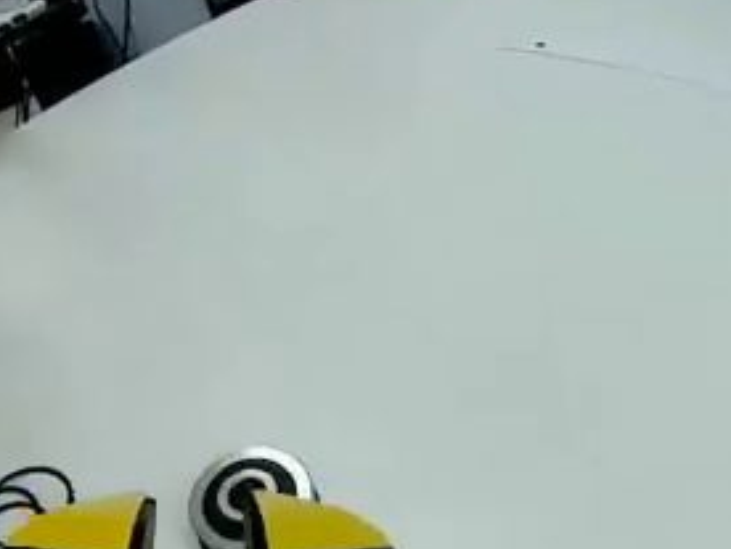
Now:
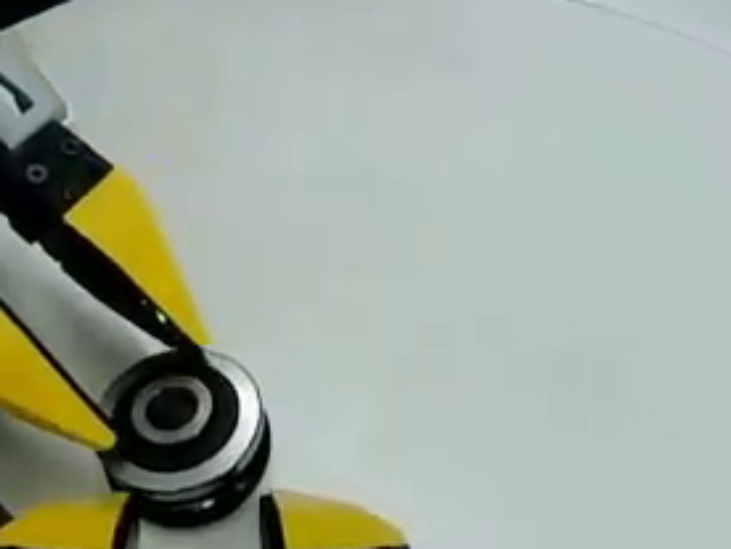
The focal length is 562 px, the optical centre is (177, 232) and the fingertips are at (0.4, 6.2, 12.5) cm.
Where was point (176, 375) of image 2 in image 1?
[245, 469]
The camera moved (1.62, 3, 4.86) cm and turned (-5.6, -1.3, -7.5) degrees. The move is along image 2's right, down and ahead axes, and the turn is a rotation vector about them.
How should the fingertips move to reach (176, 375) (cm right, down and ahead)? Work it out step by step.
Same point in image 1: (245, 469)
Lens distortion: too large to triangulate
Depth by eye ~ 13.4 cm
Right of the camera = (x - centre x) * depth / focal length = (176 - 177) * 13.4 / 562 = 0.0 cm
Down from the camera = (y - centre y) * depth / focal length = (375 - 232) * 13.4 / 562 = 3.4 cm
Offset = (right, down, depth) - fingertips = (0.0, 3.4, 13.4) - (0.4, 6.2, 12.5) = (-0.4, -2.8, 0.9) cm
Is that point where the fingertips would close? no
